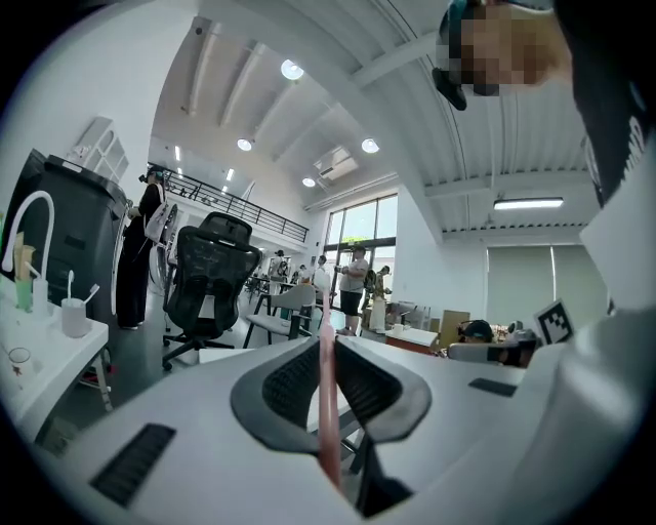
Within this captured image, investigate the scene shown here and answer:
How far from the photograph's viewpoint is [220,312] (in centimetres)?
89.9

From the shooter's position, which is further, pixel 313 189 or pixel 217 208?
pixel 313 189

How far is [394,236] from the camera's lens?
4.470 metres

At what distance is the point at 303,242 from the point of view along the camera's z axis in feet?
22.858

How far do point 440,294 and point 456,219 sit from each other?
5.782 feet

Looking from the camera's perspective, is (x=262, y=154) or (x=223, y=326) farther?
(x=262, y=154)

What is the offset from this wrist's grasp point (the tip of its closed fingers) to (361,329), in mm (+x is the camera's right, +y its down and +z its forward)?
(796, 1551, 3314)

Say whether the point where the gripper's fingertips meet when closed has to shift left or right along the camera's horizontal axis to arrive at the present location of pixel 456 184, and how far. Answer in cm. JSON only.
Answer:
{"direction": "right", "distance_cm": 187.7}

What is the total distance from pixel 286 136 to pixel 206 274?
5.644 meters

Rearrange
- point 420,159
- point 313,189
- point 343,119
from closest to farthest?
point 420,159 < point 343,119 < point 313,189

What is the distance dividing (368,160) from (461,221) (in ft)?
11.669

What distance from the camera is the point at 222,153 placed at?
4252 mm

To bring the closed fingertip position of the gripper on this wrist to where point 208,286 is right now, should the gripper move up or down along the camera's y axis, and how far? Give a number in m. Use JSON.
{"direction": "down", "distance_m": 0.104}

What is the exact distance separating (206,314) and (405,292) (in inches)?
161.91

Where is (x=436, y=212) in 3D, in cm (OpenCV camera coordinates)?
(211.2, -95.1, 256.3)

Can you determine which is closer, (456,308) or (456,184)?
(456,184)

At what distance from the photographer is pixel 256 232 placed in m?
5.411

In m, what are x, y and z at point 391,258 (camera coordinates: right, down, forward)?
(1.923, -0.085, 4.455)

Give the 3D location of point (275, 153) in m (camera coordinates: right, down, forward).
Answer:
(-1.992, -4.168, 5.054)

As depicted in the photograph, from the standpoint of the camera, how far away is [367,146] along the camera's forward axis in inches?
143.21

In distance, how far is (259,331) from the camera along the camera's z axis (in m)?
1.950

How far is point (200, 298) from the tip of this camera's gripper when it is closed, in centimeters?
103.0

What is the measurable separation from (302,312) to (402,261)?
3683mm

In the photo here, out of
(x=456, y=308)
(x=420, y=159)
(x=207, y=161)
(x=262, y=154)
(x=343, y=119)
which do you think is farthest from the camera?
(x=262, y=154)

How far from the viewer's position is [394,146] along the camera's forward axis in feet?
4.444

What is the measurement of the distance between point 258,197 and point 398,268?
18.504ft

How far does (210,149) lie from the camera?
3943mm
